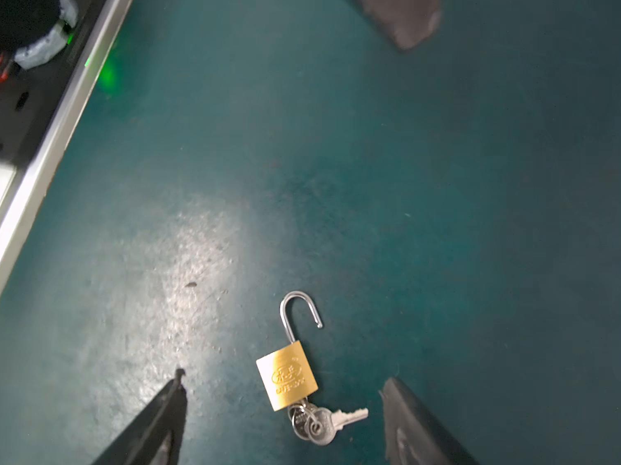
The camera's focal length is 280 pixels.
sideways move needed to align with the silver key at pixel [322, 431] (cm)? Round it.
Right 2 cm.

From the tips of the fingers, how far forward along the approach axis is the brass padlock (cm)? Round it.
Roughly 4 cm.

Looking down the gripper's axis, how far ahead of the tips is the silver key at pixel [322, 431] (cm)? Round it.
Roughly 2 cm.

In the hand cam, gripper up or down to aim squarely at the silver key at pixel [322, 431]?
Down.

